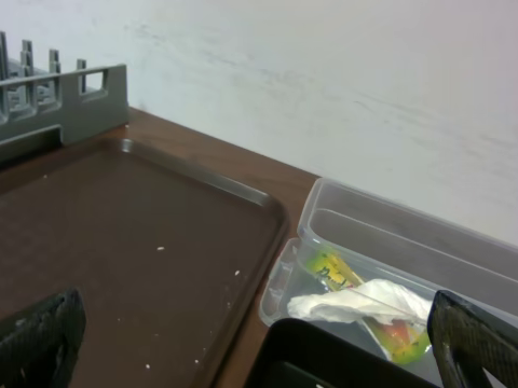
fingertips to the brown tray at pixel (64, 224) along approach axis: 23.3 centimetres
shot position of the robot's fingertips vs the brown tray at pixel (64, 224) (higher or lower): Lower
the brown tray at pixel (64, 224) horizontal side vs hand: Left
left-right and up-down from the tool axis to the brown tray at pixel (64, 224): Left by 19.0 centimetres, down by 10.4 centimetres
